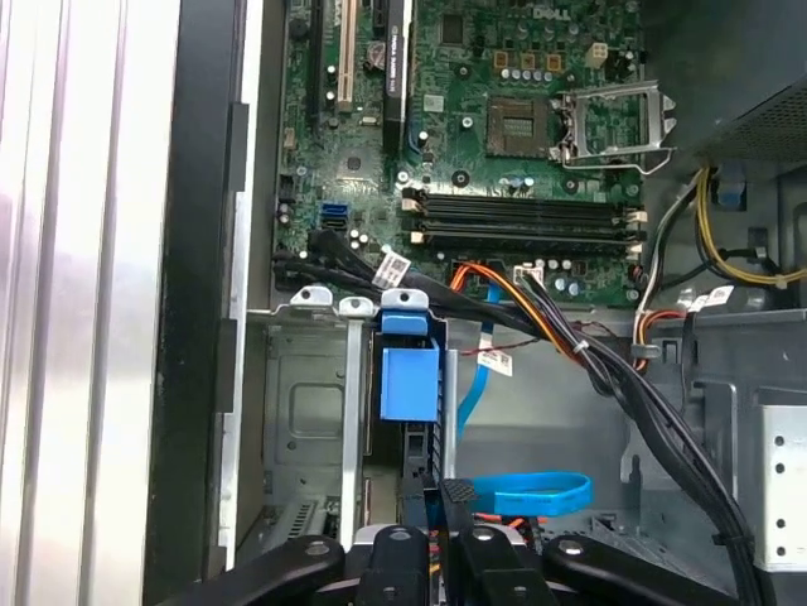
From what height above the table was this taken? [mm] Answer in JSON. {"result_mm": 342}
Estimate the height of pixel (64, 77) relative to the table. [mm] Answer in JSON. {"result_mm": 0}
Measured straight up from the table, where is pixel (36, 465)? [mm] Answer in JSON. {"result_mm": 0}
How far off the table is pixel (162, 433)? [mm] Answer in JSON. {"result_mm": 175}
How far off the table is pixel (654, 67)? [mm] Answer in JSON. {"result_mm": 24}
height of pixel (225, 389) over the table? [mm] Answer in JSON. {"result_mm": 170}
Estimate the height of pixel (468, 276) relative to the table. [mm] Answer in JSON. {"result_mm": 45}
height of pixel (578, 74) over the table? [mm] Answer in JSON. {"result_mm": 20}
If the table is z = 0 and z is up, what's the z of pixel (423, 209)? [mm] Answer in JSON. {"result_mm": 32}
